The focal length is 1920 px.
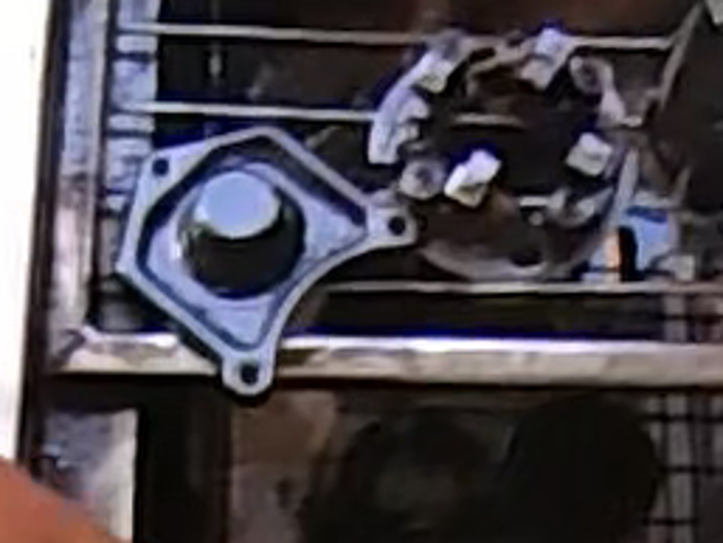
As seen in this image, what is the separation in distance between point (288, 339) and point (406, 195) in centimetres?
5.0

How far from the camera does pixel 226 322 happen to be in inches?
20.31

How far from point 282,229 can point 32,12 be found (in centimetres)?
27.3

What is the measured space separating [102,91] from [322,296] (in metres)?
0.088

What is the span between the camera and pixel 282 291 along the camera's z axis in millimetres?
517

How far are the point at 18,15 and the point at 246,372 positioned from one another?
0.958ft

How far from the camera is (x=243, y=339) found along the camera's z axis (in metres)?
0.515

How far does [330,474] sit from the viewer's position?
88.1 cm

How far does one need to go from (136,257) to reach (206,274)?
0.025 meters

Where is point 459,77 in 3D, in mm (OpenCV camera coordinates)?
(27, -53, 529)

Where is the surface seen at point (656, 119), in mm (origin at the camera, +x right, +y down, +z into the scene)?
(82, -42, 535)

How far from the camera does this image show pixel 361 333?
517 millimetres

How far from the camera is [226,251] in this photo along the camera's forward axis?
50.8 cm

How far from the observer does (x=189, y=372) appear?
0.512 metres

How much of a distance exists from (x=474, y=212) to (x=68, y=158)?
111 mm

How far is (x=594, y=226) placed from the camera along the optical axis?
520 millimetres

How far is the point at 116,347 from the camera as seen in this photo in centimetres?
51.3

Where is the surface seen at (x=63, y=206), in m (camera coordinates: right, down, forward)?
(-0.080, -0.017, 0.519)
